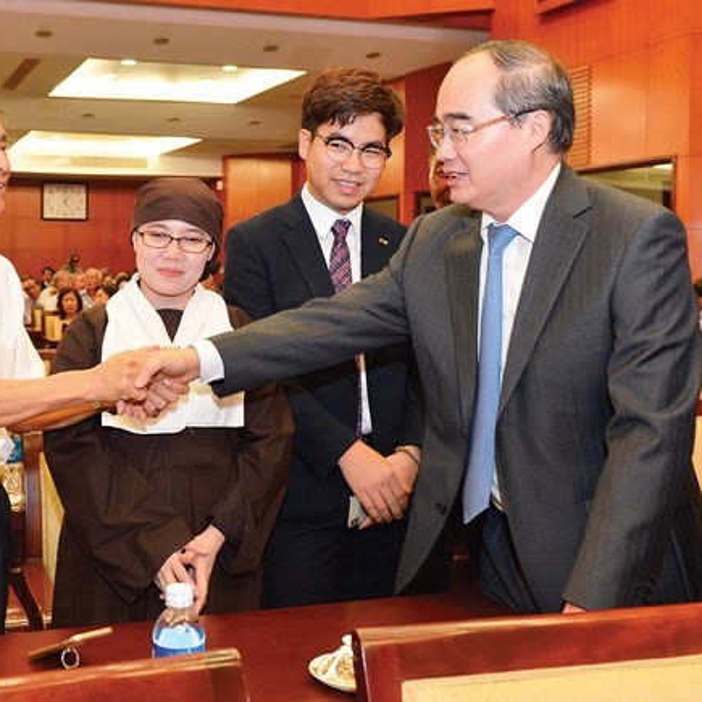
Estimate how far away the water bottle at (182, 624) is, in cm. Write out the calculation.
Edge pixels: (179, 582), (179, 655)
Real size ≈ 11.0 cm
Size in the image = 655 - 582 = 73 px
Focal length ≈ 1080 px
Distance from the camera = focal length × real size / size in the image = 1080 × 11.0 / 73 = 162.7 cm
